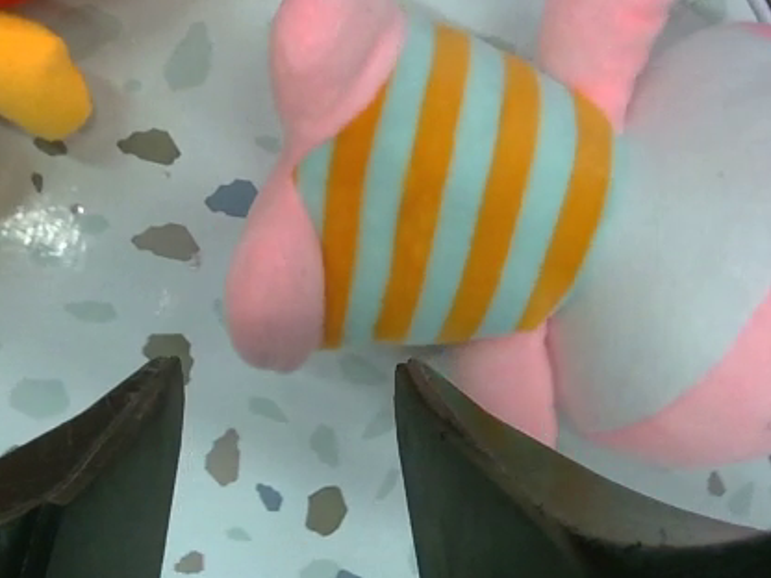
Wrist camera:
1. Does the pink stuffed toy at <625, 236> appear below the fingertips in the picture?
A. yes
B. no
B
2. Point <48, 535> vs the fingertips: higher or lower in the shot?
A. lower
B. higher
A
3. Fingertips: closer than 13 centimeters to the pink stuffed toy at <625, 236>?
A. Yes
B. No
A
